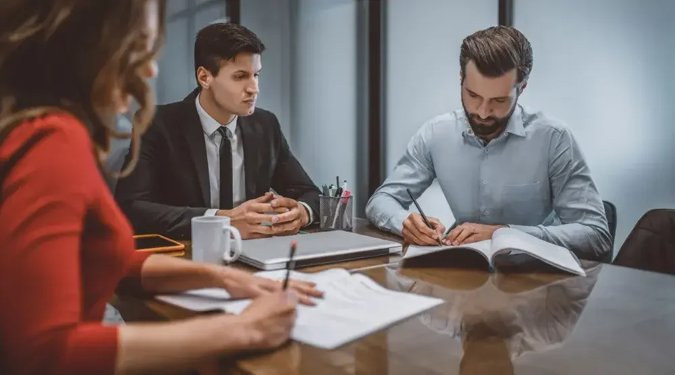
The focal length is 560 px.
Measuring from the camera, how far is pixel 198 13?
304 cm

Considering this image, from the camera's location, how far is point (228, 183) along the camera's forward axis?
7.25ft

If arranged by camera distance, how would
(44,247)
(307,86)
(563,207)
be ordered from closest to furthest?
(44,247) → (563,207) → (307,86)

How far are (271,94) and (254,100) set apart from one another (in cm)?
116

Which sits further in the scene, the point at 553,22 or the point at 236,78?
the point at 553,22

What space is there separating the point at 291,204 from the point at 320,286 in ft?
2.61

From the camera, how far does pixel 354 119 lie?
3.73m

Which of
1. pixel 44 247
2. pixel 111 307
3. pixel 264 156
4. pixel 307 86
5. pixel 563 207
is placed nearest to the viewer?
pixel 44 247

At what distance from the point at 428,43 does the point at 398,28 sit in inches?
11.3

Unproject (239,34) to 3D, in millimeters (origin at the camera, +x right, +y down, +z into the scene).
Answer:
(-383, -598, 2199)

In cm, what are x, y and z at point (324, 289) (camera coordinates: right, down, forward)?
(-2, 19, 105)

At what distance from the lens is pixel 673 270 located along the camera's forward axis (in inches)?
64.7

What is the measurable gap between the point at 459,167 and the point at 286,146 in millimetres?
746

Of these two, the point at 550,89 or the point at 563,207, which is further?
the point at 550,89

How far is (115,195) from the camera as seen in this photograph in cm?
187

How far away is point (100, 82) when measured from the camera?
737 millimetres

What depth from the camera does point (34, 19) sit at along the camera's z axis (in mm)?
694

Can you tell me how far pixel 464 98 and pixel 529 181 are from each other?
385 millimetres

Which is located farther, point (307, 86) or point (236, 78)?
point (307, 86)

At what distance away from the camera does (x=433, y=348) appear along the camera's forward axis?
0.78m

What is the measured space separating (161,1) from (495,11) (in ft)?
7.85

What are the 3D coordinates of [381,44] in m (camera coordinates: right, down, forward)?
(0.28, -0.91, 3.59)

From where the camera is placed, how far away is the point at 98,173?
73 centimetres
